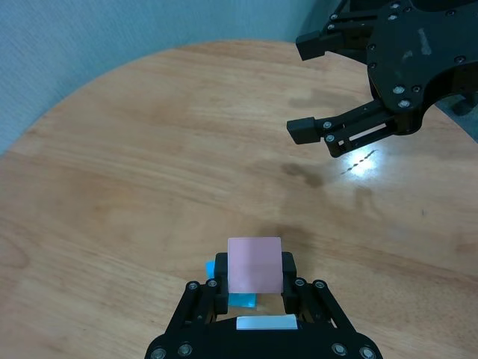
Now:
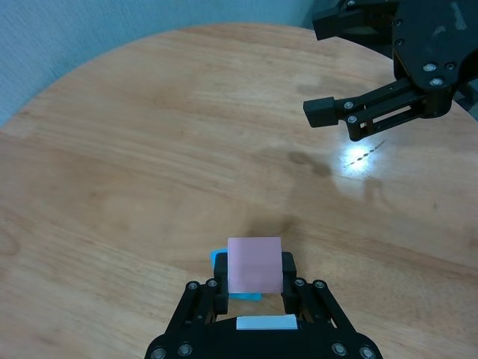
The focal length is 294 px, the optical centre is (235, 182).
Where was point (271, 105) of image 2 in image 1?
[264, 118]
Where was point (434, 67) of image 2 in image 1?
[402, 90]
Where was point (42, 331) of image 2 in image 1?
[51, 340]
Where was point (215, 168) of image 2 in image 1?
[212, 181]
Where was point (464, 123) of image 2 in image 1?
[451, 131]
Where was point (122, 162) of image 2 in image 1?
[124, 177]
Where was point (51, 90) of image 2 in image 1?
[57, 109]
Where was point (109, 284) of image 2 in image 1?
[113, 294]
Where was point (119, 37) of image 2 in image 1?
[120, 56]
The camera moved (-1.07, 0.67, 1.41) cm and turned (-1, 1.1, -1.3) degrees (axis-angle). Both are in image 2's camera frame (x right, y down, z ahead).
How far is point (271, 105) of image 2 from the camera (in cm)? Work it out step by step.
Match in image 1: (264, 118)
Lens distortion: small
Corrected for the turn = (264, 118) rotated by (1, -1.1, 1.3) degrees = (260, 113)
Disparity in x = 260 - 271 = -11 px
Pixels from centre = 260 - 235 = 25 px
Depth = (focal length × move right - pixels from centre × move ahead) / disparity = (294 × (-1.07) - 25 × 1.41) / (-11) = (-314.58 - 35.25) / (-11) = -349.83 / (-11) = 31.8 cm
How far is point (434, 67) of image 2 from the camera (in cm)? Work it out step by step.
Match in image 1: (402, 90)
Lens distortion: small
Corrected for the turn = (402, 90) rotated by (1, -1.1, 1.3) degrees = (398, 89)
Disparity in x = 398 - 434 = -36 px
Pixels from centre = 398 - 235 = 163 px
Depth = (focal length × move right - pixels from centre × move ahead) / disparity = (294 × (-1.07) - 163 × 1.41) / (-36) = (-314.58 - 229.83) / (-36) = -544.41 / (-36) = 15.1 cm
